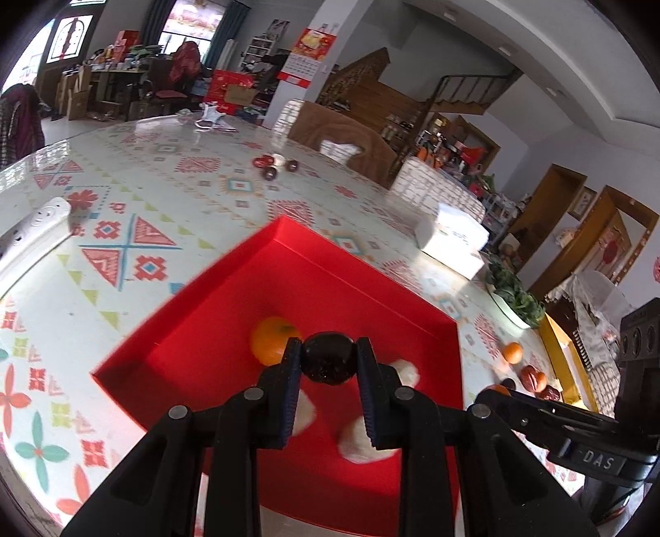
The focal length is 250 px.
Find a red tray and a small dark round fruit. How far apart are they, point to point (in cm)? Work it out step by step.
Red tray: at (191, 355), depth ~ 14.8 cm
Small dark round fruit: at (328, 360), depth ~ 11.3 cm
Difference in the image plane ~ 9.4 cm
Depth difference = 14.8 - 11.3 = 3.5 cm
Straight-line distance = sqrt(difference in the image plane**2 + depth difference**2) = sqrt(9.4**2 + 3.5**2) = 10.0 cm
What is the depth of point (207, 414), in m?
0.07
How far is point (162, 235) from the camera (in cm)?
21.3
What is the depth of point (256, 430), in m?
0.07
